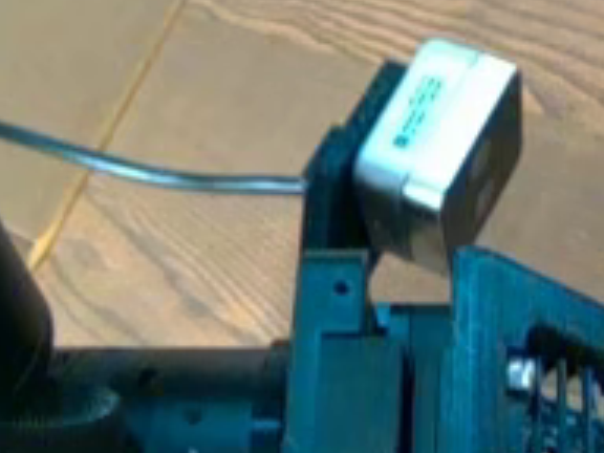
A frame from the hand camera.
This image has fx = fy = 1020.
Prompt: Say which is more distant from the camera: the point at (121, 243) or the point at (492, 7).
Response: point at (121, 243)

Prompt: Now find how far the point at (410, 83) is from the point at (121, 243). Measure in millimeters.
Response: 628

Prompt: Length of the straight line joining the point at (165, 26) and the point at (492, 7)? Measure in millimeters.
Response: 432

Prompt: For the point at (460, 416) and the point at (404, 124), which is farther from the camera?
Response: point at (404, 124)

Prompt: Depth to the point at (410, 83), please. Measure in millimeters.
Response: 231

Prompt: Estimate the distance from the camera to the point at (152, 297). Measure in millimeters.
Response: 750

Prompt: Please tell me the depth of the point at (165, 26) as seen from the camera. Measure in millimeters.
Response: 945

